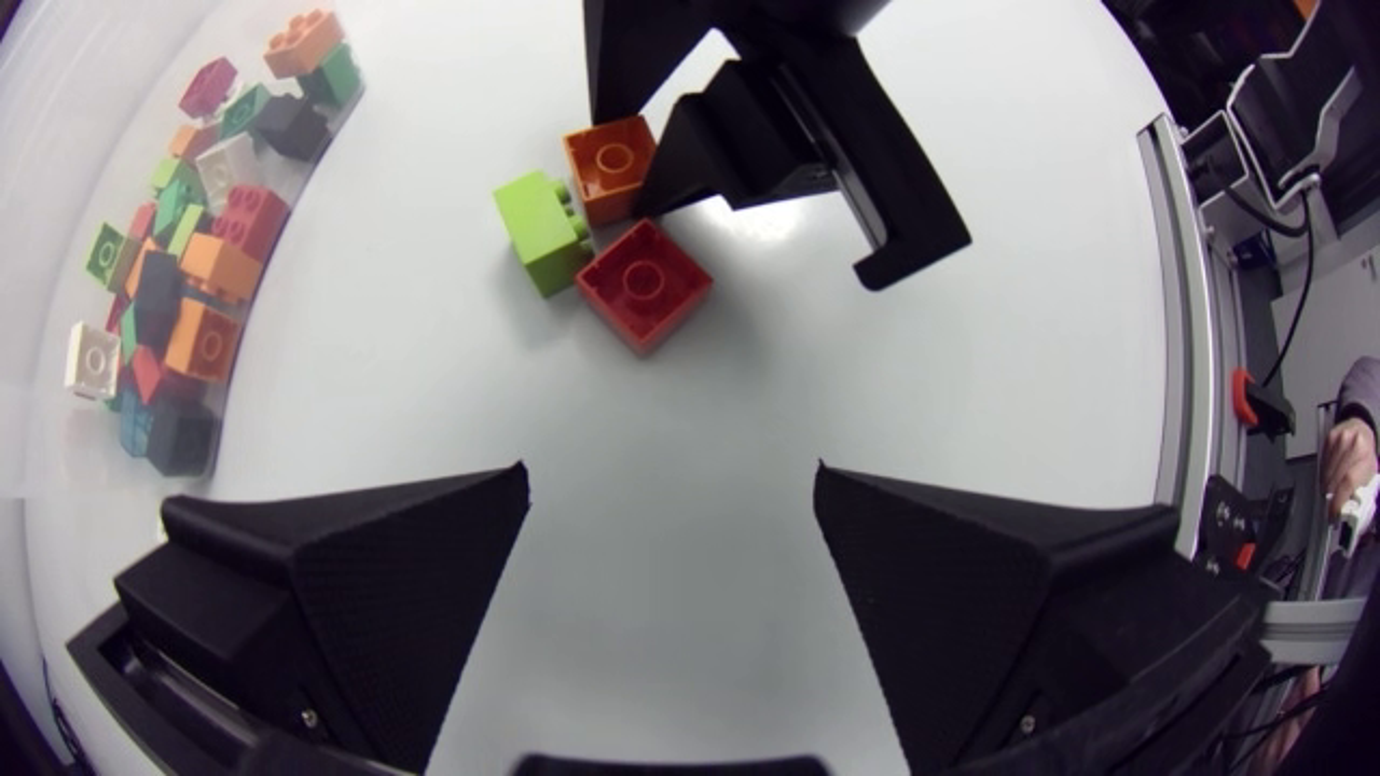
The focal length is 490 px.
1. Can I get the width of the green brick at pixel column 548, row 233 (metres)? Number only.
0.022
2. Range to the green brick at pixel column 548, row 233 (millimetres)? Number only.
146
